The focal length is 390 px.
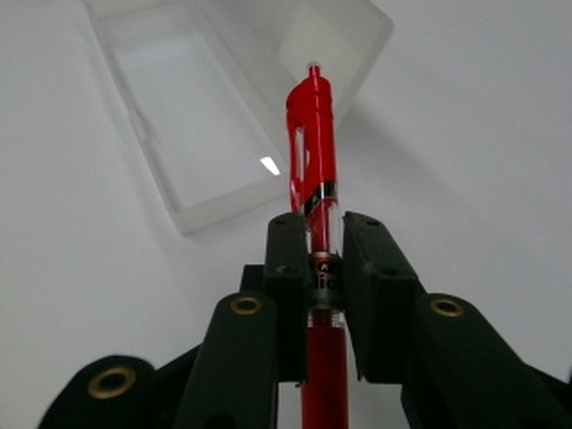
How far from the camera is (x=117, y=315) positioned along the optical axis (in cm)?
17.0

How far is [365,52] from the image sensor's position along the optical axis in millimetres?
159

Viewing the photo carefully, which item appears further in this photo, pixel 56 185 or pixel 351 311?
pixel 56 185

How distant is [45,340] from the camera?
6.47 inches

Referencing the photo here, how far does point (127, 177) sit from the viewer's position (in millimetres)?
211

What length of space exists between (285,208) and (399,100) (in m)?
0.11

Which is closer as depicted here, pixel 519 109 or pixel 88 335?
pixel 88 335

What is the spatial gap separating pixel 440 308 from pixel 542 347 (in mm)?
130

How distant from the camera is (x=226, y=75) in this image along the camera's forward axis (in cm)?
25.7

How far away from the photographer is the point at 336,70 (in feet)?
0.57

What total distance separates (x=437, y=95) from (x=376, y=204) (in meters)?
0.10

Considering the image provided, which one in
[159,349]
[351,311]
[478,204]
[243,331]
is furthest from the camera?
[478,204]

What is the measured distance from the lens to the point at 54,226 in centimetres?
19.5

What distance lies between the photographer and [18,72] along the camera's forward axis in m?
0.26

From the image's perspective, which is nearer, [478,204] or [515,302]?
[515,302]

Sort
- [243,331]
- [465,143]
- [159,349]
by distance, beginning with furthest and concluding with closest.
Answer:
[465,143] > [159,349] > [243,331]

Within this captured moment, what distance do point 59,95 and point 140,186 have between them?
9.8cm

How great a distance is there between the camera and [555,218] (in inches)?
7.83

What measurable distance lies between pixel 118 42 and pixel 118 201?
143 mm

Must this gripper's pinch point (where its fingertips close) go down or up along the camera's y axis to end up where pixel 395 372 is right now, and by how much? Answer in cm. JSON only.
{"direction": "down", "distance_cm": 2.4}

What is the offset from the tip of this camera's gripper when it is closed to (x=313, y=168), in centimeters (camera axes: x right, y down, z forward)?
(-0.1, -1.9, -0.7)

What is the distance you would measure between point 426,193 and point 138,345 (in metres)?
0.16

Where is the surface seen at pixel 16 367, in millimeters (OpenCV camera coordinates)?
(-111, 63, 158)

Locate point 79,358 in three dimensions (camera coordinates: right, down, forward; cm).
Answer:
(-8.6, 6.0, 16.1)

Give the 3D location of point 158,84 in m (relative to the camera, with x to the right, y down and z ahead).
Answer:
(-0.083, -0.085, 0.253)

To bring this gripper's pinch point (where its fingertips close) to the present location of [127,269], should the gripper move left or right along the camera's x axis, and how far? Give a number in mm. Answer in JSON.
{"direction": "left", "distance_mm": 83}

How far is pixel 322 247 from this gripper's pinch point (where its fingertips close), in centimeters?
1.7
